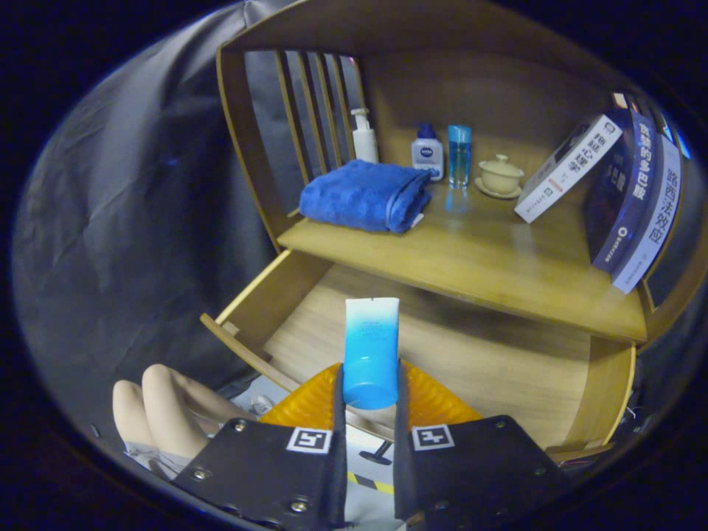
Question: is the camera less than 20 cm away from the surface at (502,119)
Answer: No

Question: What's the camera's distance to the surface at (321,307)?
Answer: Approximately 38.3 cm

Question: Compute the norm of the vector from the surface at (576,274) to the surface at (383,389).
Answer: Approximately 27.6 cm

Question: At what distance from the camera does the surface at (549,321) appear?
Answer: Approximately 17.4 cm

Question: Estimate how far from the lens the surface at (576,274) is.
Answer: Approximately 20.0 cm

